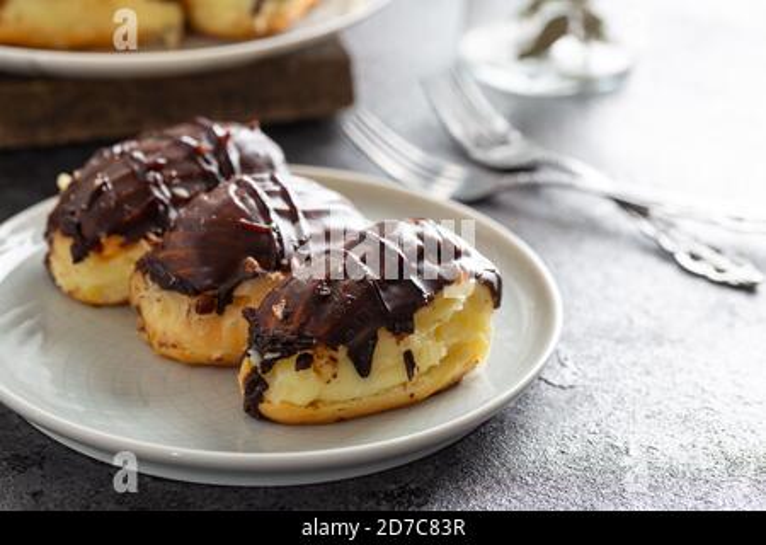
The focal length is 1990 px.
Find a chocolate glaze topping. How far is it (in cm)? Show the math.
Location: (361, 295)
Opposite edges: (252, 349), (467, 244)
Apparent size = √((467 - 252)² + (349 - 244)²) = 239 px
Physical size ≈ 7.3 cm
Depth = focal length × physical size / apparent size = 1990 × 7.3 / 239 = 60.8 cm
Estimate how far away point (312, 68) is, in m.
0.867
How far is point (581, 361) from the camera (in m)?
0.683
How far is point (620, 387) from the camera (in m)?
0.668
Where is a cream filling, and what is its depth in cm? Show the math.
Location: (388, 363)
Opposite edges: (268, 401), (492, 310)
Apparent size = √((492 - 268)² + (401 - 310)²) = 242 px
Physical size ≈ 7.5 cm
Depth = focal length × physical size / apparent size = 1990 × 7.5 / 242 = 61.7 cm
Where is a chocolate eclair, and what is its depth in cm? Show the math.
Location: (370, 326)
Opposite edges: (244, 387), (492, 268)
Apparent size = √((492 - 244)² + (387 - 268)²) = 275 px
Physical size ≈ 8.5 cm
Depth = focal length × physical size / apparent size = 1990 × 8.5 / 275 = 61.5 cm
